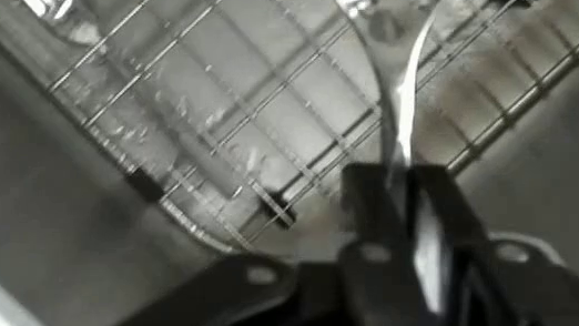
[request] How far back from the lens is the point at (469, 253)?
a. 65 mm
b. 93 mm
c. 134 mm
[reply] c.
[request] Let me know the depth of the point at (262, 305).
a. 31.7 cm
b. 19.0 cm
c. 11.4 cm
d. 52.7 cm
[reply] c.
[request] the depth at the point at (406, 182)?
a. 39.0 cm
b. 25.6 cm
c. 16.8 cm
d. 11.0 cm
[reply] c.
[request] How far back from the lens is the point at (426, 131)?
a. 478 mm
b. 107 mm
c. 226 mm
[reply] a.
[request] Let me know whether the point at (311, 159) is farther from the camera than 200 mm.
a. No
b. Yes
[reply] b.
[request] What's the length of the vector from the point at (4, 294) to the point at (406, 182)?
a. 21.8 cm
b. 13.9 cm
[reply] b.
